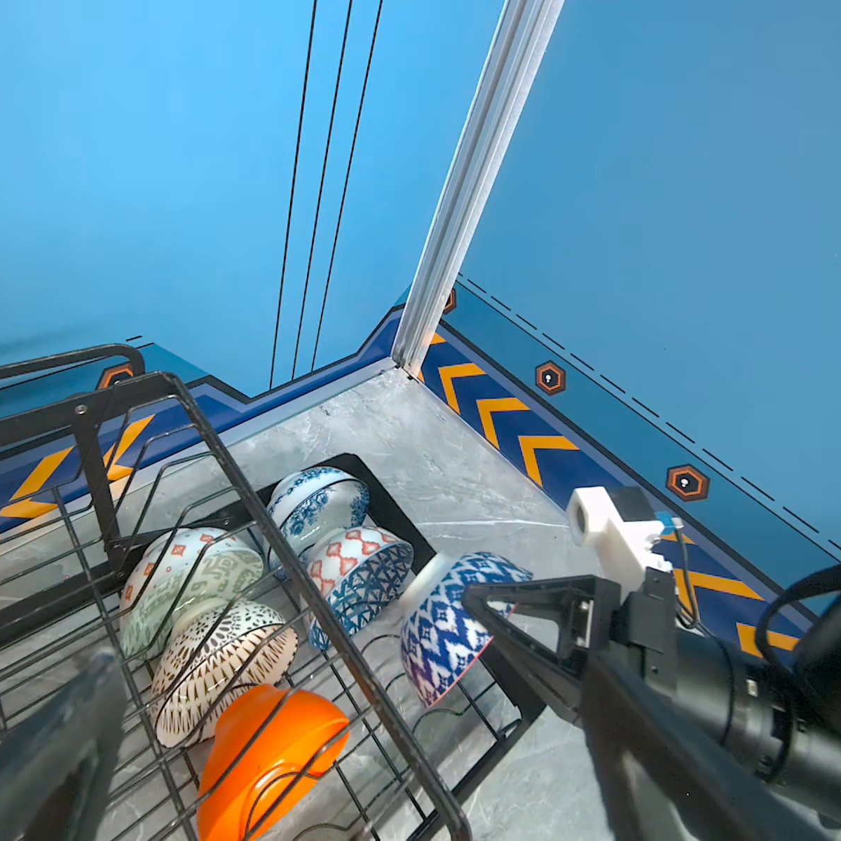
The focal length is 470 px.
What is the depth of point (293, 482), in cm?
43.2
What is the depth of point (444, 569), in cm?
32.6
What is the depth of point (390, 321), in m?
0.745
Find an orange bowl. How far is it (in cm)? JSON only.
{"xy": [249, 775], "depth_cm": 29.4}
